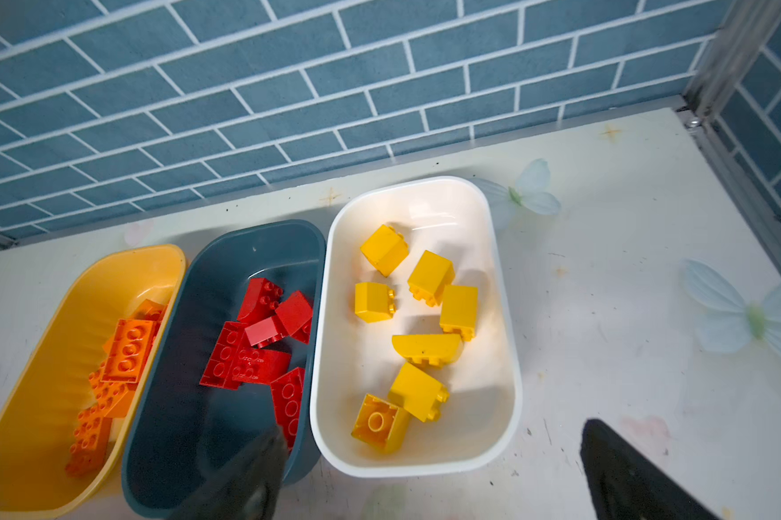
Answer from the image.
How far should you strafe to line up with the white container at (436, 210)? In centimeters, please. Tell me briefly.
About 1.2 cm to the right.
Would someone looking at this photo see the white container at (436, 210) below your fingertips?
No.
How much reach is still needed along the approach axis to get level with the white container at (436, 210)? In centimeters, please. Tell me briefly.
About 27.6 cm along the axis.
